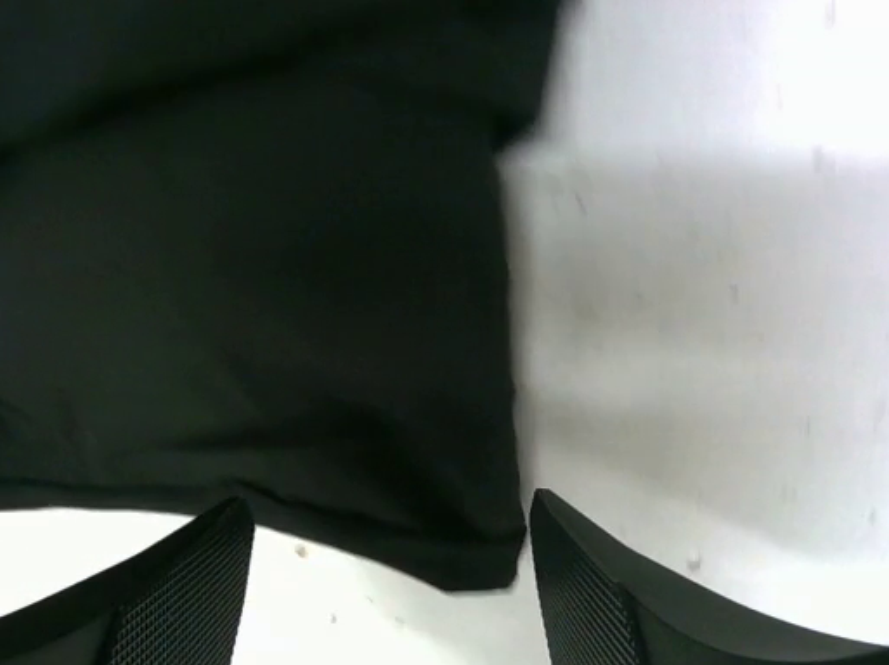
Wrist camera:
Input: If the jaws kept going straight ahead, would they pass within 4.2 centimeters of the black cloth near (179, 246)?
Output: Nope
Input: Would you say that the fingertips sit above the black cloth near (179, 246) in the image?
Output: Nope
